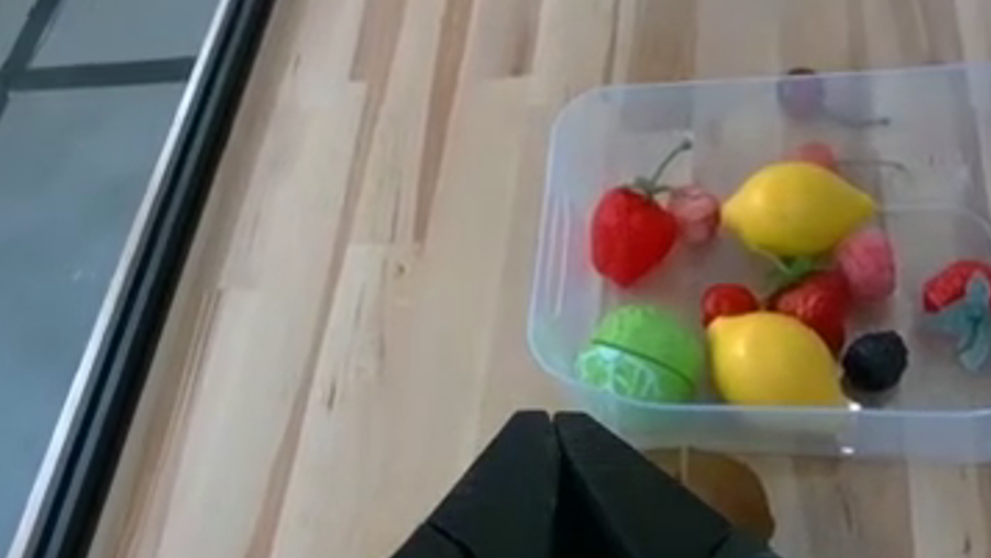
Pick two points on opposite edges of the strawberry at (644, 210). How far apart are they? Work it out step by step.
Actual size ≈ 3.4 cm
Endpoints: (599, 205), (670, 214)
Size in the image = sqrt((670 - 599)^2 + (214 - 205)^2) = 72 px
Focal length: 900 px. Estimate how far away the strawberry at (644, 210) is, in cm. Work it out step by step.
Distance = focal length * actual size / size in the image = 900 * 3.4 / 72 = 42.5 cm
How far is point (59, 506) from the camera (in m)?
0.429
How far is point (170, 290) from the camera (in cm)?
48.9
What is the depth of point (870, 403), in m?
0.371
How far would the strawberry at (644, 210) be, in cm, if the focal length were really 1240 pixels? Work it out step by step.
Distance = focal length * actual size / size in the image = 1240 * 3.4 / 72 = 58.6 cm
